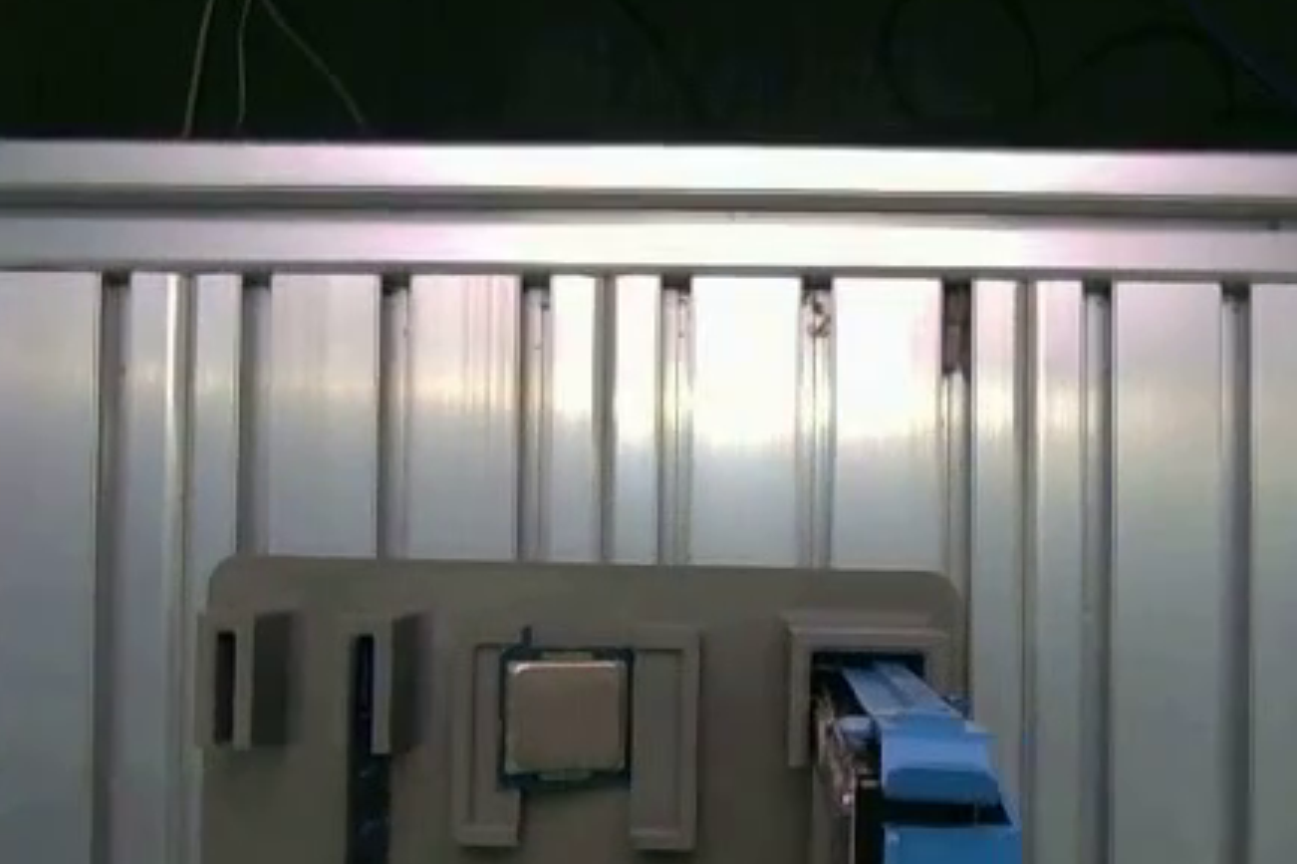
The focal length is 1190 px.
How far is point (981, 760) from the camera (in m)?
0.174
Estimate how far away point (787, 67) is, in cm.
118.1
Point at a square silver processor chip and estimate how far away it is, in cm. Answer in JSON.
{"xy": [566, 727], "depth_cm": 31.6}
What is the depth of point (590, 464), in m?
0.337
